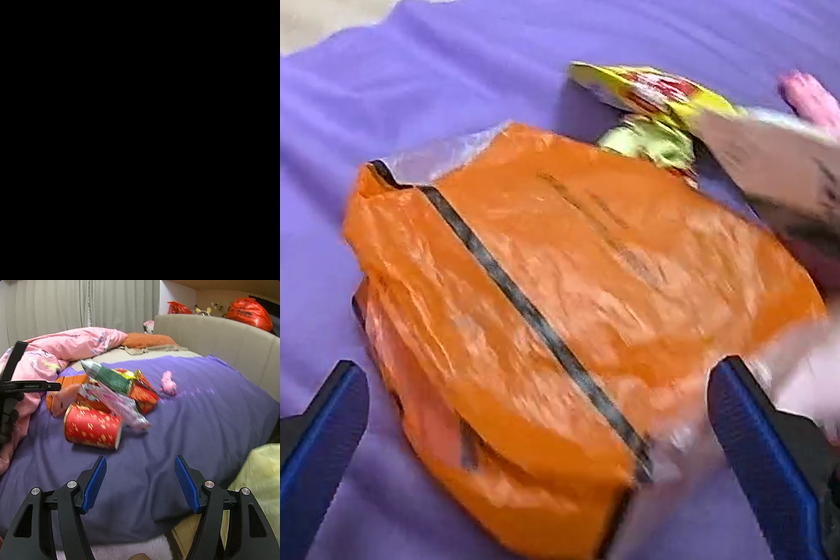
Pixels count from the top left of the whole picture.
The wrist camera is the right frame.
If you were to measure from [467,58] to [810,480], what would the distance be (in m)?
0.321

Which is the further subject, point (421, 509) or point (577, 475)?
point (421, 509)

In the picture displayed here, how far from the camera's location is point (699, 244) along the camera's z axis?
152 millimetres

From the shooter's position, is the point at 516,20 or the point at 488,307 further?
the point at 516,20

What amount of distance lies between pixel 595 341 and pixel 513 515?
49 millimetres

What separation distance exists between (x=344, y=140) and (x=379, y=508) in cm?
17.4

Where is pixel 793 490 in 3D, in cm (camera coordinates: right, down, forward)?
(3.7, 3.4, 7.2)

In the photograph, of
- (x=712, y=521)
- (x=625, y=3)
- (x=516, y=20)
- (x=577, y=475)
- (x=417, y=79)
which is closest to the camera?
(x=577, y=475)

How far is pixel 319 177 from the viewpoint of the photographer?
219 mm

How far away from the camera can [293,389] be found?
16.0 cm

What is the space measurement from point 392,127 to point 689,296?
18.8 centimetres

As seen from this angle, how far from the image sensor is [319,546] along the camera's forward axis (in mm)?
134

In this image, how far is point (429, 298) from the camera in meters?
0.140

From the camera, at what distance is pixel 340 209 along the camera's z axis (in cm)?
21.4

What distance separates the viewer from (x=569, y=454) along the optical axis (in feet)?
0.383

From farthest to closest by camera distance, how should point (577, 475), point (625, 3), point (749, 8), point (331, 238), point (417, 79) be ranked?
point (749, 8) > point (625, 3) > point (417, 79) > point (331, 238) > point (577, 475)

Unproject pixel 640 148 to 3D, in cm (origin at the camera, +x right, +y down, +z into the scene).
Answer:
(3.8, -6.1, 23.7)

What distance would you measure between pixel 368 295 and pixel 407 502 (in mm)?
67

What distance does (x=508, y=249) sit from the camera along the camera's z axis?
148 millimetres

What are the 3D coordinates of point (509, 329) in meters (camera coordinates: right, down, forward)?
(-0.013, 0.013, 0.135)

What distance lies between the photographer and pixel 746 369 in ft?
0.343

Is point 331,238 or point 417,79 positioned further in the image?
point 417,79

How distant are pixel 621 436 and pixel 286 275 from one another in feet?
0.488
